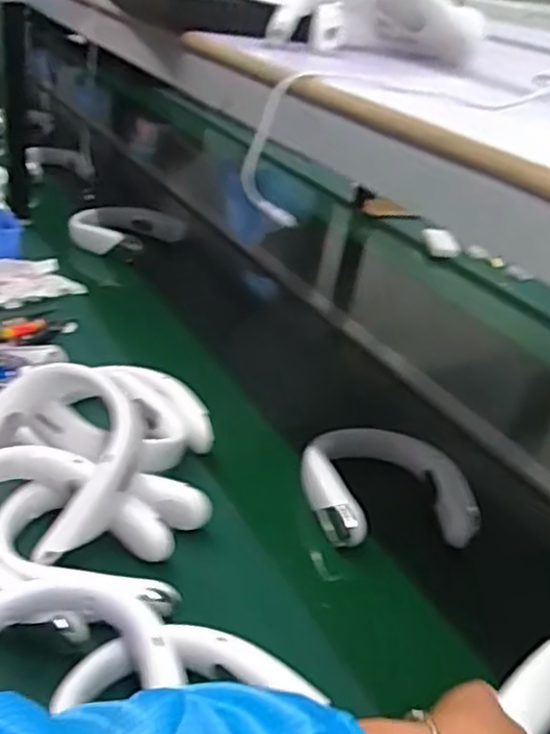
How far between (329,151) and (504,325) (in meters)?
0.618

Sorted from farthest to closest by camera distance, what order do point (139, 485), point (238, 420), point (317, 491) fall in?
point (238, 420), point (317, 491), point (139, 485)

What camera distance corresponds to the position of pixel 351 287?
215.7 centimetres

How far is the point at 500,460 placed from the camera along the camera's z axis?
1.255 metres

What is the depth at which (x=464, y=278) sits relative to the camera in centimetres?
197.1

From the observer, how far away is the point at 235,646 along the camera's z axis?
24.98 inches

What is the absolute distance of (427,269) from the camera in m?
2.026

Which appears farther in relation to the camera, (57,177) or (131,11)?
(57,177)

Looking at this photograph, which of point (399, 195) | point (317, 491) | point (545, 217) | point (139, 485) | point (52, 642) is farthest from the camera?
point (399, 195)

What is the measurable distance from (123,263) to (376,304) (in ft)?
2.794

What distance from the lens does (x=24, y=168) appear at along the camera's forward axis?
1.734 metres

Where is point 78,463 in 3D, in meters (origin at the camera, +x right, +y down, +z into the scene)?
(-0.198, 0.097, 0.747)

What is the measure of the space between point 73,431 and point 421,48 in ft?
1.975

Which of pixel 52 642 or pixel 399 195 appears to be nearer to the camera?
pixel 52 642

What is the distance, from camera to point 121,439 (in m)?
0.734

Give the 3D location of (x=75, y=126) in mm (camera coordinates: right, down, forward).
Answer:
(-536, -631, 2092)

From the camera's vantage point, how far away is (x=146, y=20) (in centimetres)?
91.8

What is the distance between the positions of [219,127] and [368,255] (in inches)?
31.33

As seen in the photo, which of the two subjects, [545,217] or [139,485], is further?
[545,217]

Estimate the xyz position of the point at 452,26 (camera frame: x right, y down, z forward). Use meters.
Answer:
(0.197, -0.378, 0.952)

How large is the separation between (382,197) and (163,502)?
1440mm

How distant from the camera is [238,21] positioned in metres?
0.881

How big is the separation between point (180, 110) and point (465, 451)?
1759mm
